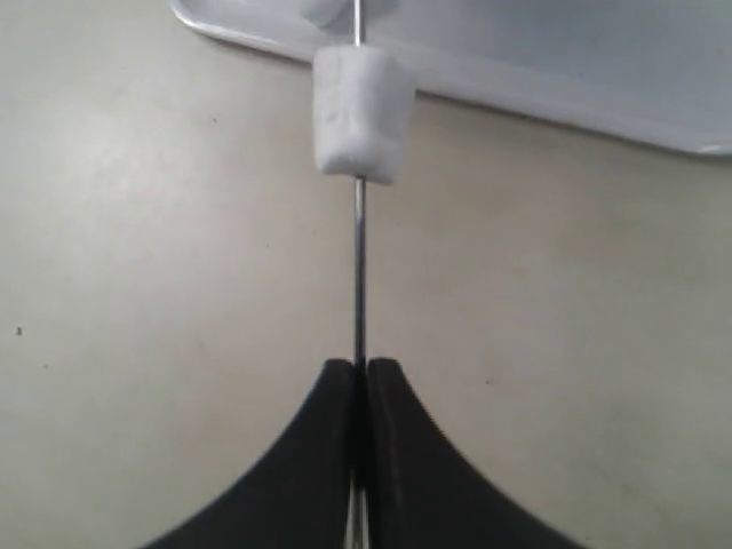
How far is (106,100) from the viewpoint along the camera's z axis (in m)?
0.268

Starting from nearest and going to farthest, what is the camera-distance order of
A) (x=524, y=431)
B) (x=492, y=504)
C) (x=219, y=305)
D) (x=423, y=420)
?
(x=492, y=504) < (x=423, y=420) < (x=524, y=431) < (x=219, y=305)

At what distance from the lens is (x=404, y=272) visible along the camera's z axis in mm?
215

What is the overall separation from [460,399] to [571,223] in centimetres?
7.4

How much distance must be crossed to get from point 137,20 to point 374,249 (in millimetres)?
164

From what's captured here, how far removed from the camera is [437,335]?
20.8 cm

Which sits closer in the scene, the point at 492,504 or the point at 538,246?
the point at 492,504

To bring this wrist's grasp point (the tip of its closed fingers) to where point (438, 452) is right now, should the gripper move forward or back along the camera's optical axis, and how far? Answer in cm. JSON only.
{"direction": "back", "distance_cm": 3.8}

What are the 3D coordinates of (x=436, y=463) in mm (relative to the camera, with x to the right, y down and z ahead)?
(10, 30, 79)

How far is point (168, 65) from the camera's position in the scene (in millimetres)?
260

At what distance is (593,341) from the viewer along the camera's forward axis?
192 mm

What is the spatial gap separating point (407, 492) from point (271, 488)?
1.7 cm

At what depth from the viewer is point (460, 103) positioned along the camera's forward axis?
218mm

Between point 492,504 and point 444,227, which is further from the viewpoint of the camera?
point 444,227

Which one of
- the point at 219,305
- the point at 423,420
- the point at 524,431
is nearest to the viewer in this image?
the point at 423,420

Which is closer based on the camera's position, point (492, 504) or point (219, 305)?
point (492, 504)

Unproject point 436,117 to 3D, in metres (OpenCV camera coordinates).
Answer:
(0.028, -0.052, 0.220)

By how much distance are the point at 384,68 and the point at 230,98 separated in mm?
159

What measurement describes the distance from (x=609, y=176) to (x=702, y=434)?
89mm

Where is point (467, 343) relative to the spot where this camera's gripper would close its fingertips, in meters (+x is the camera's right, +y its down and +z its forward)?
(0.038, 0.002, 0.084)

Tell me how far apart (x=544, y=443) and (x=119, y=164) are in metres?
0.214

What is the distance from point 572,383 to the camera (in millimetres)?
193

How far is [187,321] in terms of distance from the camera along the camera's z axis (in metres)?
0.239

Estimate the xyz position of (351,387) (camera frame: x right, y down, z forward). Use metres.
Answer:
(-0.002, 0.025, 0.102)

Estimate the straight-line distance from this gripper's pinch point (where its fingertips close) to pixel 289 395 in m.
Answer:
0.107

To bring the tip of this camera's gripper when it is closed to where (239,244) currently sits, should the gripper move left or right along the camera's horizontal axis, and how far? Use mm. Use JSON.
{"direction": "left", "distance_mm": 52}

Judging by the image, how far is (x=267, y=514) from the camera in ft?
0.213
